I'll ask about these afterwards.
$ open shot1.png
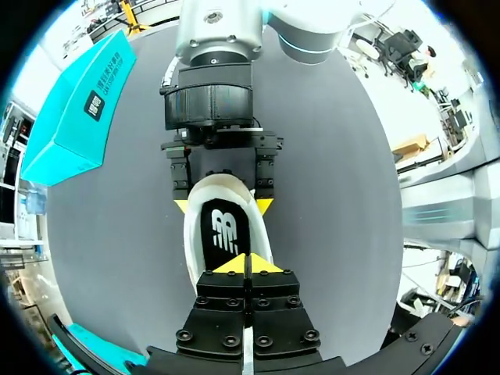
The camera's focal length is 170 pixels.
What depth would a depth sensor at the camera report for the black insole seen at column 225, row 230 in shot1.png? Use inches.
About 7.8 inches

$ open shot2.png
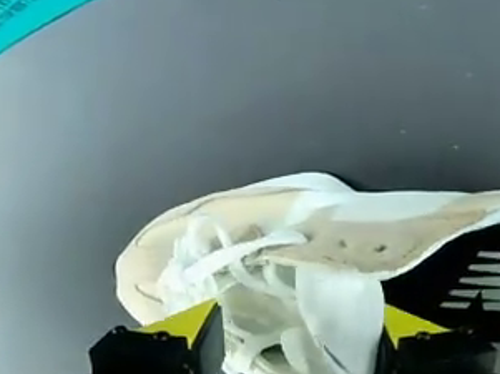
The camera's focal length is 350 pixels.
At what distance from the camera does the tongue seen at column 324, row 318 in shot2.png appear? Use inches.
About 3.9 inches

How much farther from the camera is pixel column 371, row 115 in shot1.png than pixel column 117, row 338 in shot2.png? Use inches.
8.5 inches

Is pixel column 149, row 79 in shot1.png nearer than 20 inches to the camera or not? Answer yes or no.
Yes

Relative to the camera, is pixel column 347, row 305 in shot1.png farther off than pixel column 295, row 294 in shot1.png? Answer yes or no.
Yes

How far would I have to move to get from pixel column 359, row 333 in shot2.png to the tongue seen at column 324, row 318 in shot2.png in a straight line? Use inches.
About 0.5 inches

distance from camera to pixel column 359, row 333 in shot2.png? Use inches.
About 3.7 inches

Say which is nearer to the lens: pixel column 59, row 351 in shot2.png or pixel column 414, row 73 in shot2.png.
Pixel column 414, row 73 in shot2.png

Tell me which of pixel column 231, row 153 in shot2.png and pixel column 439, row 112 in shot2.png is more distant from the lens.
Pixel column 231, row 153 in shot2.png

